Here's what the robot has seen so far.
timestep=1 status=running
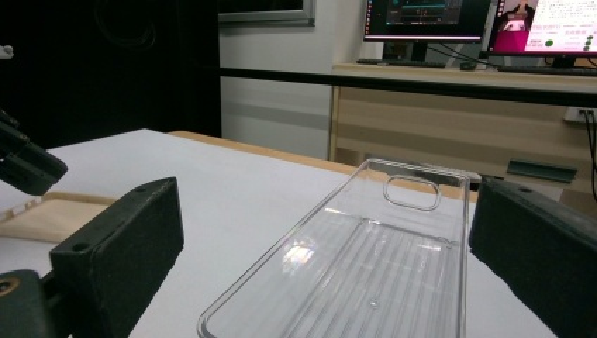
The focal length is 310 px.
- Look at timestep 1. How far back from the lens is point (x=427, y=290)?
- 24.2 cm
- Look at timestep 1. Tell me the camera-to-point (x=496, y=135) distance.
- 124.8 cm
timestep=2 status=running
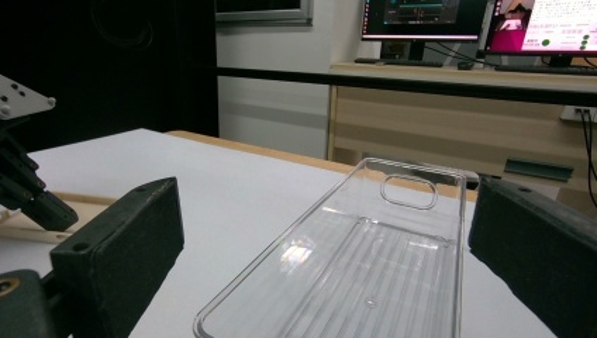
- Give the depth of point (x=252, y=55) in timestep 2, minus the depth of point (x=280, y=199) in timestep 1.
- 124.7 cm
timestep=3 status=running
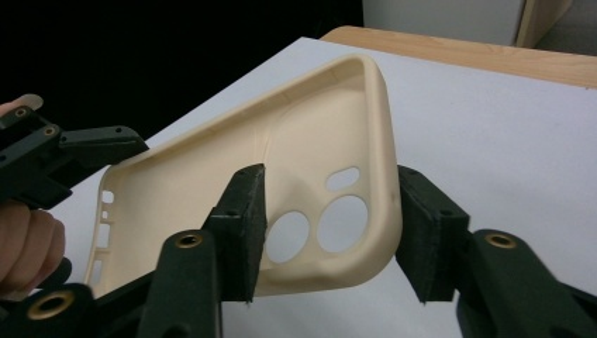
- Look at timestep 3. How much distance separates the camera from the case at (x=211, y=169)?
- 15.2 cm
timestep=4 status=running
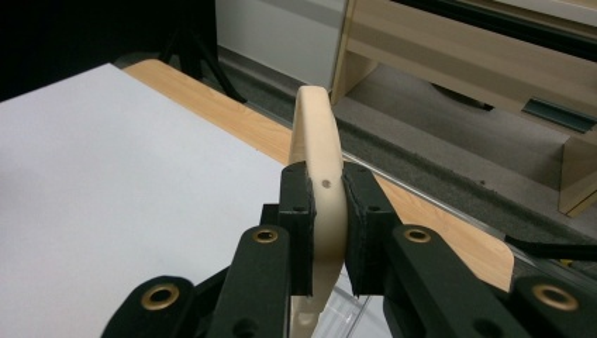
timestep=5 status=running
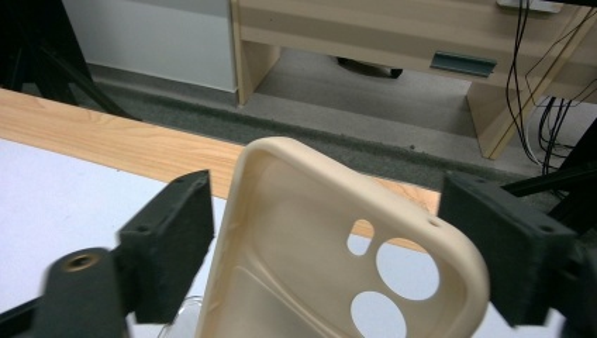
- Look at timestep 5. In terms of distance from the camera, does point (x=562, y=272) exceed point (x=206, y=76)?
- no
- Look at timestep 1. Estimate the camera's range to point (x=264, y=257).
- 15.9 cm
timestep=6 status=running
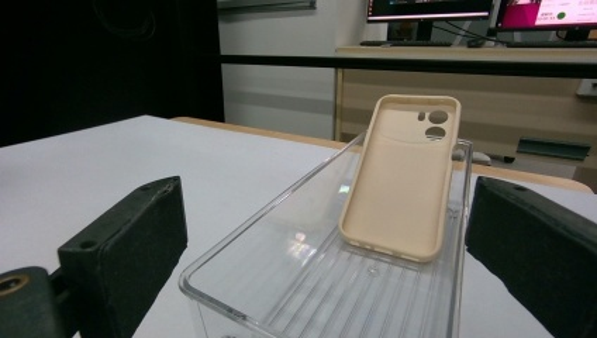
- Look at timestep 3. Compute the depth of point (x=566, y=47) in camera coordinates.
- 128.5 cm
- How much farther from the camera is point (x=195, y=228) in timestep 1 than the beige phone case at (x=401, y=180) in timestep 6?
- 5.4 cm
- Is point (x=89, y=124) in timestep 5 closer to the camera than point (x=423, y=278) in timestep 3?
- no
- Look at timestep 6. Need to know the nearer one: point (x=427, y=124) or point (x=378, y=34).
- point (x=427, y=124)
